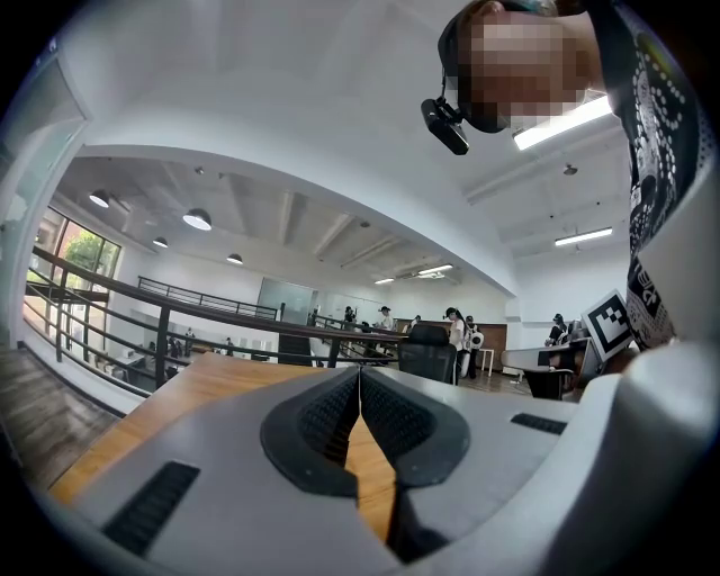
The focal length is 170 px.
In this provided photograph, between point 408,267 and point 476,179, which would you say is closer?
point 476,179

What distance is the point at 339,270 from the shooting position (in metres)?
6.635

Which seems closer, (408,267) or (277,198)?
(277,198)

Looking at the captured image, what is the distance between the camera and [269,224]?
492.2cm

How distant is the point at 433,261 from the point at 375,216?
13.400 ft

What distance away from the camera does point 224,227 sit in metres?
4.962

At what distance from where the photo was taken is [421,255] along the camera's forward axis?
5.267 meters

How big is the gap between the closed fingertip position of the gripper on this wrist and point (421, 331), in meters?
1.436

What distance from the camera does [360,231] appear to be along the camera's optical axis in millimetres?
4733

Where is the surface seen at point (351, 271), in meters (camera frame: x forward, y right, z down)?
(6.680, -0.234, -0.595)

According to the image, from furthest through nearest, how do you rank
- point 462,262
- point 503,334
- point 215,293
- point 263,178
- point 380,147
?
point 215,293 → point 503,334 → point 462,262 → point 380,147 → point 263,178

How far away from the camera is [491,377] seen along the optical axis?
10.853 feet

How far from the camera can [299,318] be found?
6511 mm

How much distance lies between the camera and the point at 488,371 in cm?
374.5

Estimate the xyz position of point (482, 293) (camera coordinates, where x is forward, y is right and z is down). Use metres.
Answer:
(4.504, 3.785, 0.193)

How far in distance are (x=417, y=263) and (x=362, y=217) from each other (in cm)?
423.3

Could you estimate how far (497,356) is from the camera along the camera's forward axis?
12.203 feet

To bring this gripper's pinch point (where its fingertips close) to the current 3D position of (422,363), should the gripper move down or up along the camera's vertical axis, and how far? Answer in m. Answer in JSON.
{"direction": "down", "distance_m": 0.588}

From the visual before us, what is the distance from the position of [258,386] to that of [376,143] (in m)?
2.561

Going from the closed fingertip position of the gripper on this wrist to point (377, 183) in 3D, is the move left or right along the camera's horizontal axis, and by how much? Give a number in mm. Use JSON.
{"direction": "right", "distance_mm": 203}

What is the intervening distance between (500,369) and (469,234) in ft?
12.709

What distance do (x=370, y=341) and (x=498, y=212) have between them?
145.99 inches

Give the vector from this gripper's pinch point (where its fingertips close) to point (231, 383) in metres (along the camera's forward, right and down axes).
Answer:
(0.424, -0.511, 0.332)

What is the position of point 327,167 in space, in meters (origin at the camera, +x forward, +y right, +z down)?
(1.378, -0.273, -1.112)

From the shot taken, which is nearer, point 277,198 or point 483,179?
point 483,179

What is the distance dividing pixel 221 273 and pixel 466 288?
825.7cm

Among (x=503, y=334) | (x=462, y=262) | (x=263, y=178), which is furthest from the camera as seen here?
(x=503, y=334)
